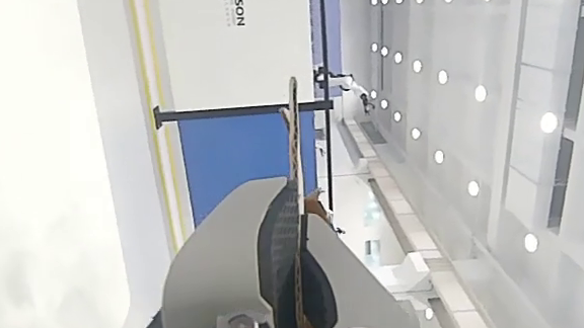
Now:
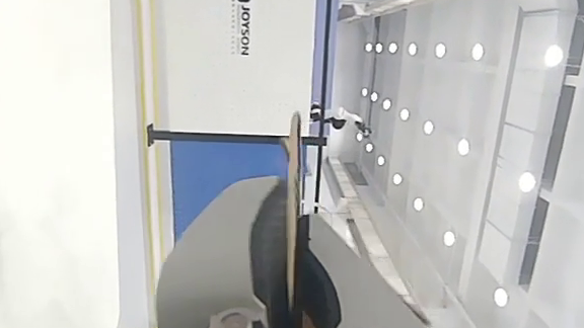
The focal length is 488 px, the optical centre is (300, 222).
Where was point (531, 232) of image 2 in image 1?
[557, 173]
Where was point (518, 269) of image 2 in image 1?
[546, 213]
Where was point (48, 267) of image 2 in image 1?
[46, 262]
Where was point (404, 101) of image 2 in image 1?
[415, 52]
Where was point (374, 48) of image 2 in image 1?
[380, 0]
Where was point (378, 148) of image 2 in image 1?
[393, 104]
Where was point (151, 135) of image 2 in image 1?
[158, 117]
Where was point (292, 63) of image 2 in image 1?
[291, 28]
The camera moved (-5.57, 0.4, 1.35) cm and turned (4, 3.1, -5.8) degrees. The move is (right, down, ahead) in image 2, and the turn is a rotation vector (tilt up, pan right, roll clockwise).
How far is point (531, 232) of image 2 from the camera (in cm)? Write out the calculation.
Match in image 1: (557, 173)
Lens distortion: small
Without the rotation = (557, 173) rotated by (-4, -3.1, 5.8) degrees = (525, 232)
Disparity in x = 525 - 531 = -6 px, too small to triangulate
Depth by eye ~ 600.0 cm
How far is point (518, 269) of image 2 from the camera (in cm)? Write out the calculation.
Match in image 1: (546, 213)
Lens distortion: small
Without the rotation = (546, 213) rotated by (-4, -3.1, 5.8) degrees = (512, 270)
Disparity in x = 512 - 518 = -6 px, too small to triangulate
Depth by eye ~ 609.9 cm
